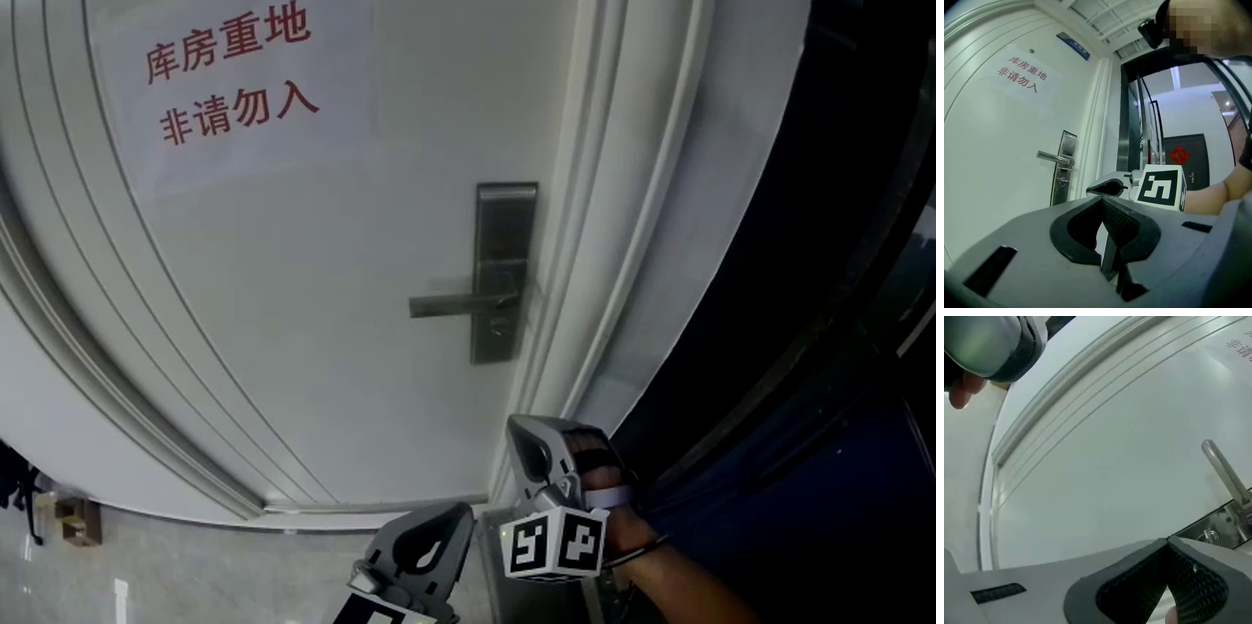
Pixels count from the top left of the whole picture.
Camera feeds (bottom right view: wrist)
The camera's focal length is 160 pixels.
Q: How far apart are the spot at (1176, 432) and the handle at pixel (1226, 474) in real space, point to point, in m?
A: It's about 0.155 metres.
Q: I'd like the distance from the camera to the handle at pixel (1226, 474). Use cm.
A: Roughly 16.7 centimetres.
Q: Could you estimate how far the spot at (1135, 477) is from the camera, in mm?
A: About 332 millimetres from the camera.
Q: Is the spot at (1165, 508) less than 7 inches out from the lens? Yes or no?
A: No.
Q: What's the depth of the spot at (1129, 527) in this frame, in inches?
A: 12.2 inches, roughly.
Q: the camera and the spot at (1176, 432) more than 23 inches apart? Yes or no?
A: No.
